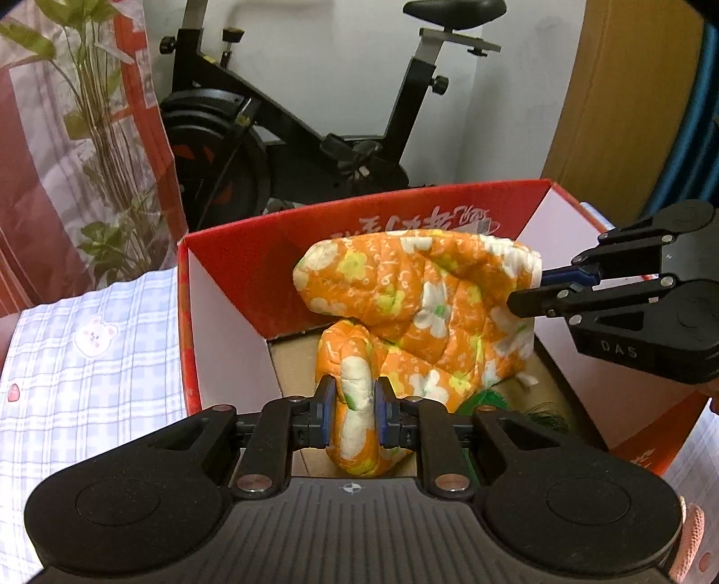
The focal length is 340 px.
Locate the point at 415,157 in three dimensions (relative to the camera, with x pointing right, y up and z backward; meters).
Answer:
(0.229, 0.544, -1.144)

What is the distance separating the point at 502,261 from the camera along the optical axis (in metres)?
0.20

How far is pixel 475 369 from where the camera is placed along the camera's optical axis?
0.23m

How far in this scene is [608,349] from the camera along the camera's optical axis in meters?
0.12

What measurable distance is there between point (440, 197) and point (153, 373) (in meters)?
0.28

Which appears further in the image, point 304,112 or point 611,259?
point 304,112

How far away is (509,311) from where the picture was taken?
21.5 centimetres

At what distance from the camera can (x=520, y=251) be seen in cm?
19.4

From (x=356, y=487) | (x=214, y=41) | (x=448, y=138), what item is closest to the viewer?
(x=356, y=487)

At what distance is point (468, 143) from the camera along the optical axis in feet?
3.42

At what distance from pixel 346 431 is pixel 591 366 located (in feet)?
0.71

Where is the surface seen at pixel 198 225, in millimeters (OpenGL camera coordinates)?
(-484, 247, -949)

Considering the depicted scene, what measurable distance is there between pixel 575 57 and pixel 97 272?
0.99m

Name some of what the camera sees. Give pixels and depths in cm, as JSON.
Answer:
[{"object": "red box", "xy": [225, 252], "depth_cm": 19.4}, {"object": "orange quilt", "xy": [423, 310], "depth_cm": 20.4}]

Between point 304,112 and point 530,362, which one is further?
point 304,112

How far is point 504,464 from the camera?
0.06 m

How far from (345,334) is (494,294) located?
10.9 cm

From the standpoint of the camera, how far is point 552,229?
0.849ft
